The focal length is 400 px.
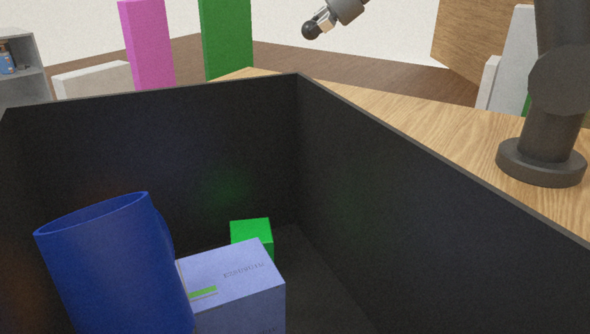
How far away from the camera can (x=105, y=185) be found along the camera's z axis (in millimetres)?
425

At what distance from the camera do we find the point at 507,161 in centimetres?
69.4

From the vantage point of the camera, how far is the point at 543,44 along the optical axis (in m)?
0.618

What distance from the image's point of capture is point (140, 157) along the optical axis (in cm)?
42.8

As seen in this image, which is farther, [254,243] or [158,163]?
[158,163]

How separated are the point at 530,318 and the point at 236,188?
1.134 ft

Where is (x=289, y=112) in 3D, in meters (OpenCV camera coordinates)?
(-0.007, -0.066, 0.481)

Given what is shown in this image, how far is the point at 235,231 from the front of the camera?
472 millimetres

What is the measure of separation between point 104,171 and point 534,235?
0.390 metres

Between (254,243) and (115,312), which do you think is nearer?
(115,312)

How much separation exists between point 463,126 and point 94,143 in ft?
2.511

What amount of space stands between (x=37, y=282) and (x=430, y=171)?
0.334 meters

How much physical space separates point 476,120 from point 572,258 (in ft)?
2.595

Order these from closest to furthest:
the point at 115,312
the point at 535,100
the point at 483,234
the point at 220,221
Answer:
the point at 115,312, the point at 483,234, the point at 220,221, the point at 535,100

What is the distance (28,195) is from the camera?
0.366 meters

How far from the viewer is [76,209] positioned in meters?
0.423

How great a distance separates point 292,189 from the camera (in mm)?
538

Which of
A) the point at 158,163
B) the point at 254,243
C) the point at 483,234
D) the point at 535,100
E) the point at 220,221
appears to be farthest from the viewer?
the point at 535,100

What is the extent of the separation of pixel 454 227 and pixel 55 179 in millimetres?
376

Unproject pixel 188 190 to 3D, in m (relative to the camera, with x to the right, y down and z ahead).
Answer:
(-0.127, 0.028, 0.470)

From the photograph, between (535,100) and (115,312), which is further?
(535,100)

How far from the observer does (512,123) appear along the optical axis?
2.992 feet

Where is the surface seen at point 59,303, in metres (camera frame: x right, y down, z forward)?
(-0.233, 0.135, 0.390)
